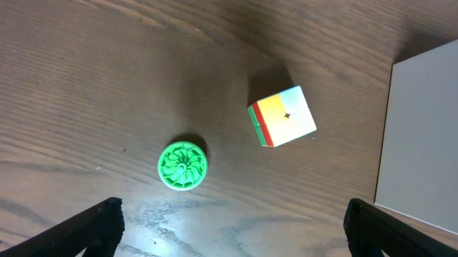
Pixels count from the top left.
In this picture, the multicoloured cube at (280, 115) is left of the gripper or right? right
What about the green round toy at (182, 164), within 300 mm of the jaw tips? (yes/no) yes
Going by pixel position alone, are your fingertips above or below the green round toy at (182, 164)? below
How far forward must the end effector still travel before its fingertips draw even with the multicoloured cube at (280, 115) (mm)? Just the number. 144
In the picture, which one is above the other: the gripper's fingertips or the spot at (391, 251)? the gripper's fingertips
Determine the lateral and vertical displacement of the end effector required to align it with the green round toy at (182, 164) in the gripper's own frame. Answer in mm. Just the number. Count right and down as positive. -50, 67
